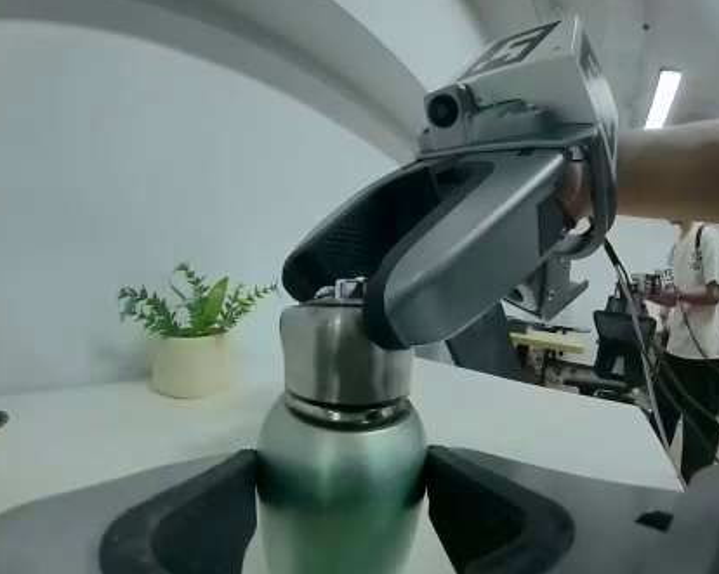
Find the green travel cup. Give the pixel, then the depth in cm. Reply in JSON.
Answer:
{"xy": [337, 465], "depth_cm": 6.1}

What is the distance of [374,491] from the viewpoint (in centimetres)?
6.1

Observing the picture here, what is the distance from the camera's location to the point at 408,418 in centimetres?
7.4

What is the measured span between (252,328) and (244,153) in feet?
1.08

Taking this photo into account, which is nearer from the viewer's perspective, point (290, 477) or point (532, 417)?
point (290, 477)

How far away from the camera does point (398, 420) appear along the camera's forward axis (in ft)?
0.23

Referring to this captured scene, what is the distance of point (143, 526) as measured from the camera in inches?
1.13

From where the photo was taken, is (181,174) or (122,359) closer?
(122,359)

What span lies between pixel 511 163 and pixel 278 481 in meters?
0.13

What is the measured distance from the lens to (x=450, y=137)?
0.423 feet

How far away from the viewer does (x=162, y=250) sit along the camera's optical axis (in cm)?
34.0

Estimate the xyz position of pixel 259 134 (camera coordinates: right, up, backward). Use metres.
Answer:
(-0.188, 0.304, -0.464)

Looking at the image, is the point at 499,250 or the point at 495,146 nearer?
the point at 499,250

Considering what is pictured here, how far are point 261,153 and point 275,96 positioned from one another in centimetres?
14.6

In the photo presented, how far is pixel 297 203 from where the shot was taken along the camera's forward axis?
1.772 ft

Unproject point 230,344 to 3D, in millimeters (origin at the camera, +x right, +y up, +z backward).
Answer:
(-176, -75, -325)

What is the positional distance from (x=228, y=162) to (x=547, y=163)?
487mm

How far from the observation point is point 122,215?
0.29 meters
